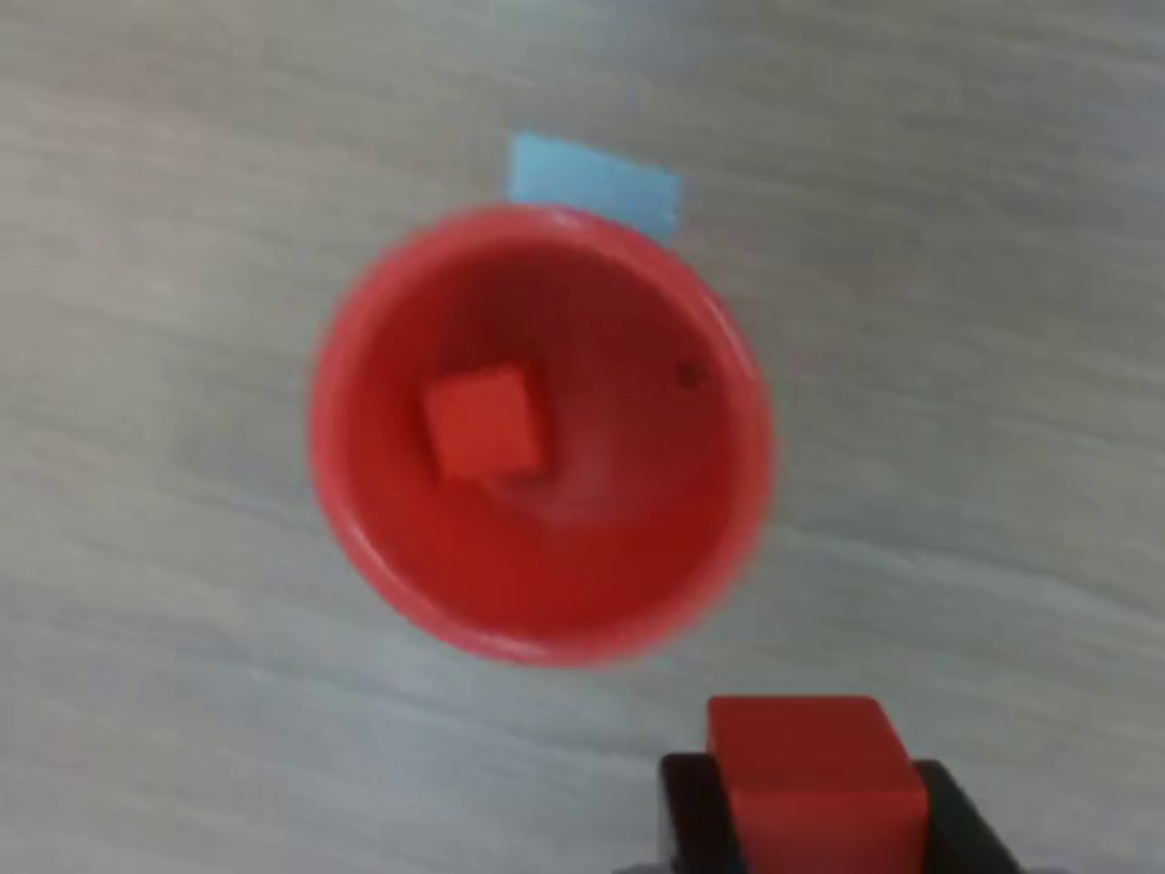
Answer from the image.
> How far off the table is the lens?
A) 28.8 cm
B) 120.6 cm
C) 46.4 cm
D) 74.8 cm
A
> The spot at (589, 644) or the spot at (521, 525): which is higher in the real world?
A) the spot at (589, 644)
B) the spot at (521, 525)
A
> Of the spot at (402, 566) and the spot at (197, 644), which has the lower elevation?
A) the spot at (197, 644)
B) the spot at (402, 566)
A
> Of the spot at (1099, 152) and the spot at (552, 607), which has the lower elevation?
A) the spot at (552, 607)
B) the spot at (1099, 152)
B
